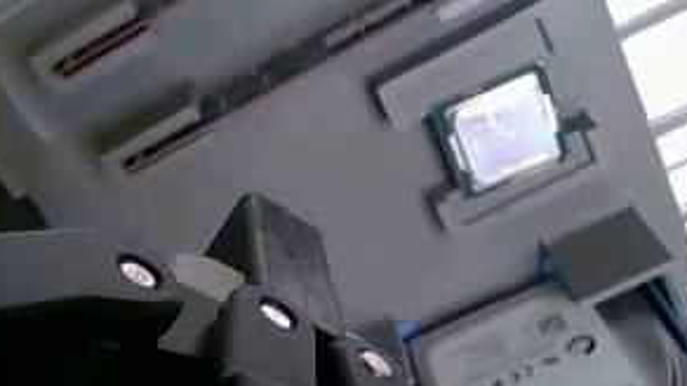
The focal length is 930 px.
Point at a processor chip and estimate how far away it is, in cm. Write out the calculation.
Pixel: (502, 135)
Endpoints: (445, 154), (557, 111)
Apparent size = sqrt((557 - 445)**2 + (154 - 111)**2) = 120 px
True size ~ 3.7 cm
Distance = focal length * true size / apparent size = 930 * 3.7 / 120 = 28.7 cm
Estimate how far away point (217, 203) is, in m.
0.321
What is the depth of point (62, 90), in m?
0.277
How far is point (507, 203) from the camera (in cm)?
31.3
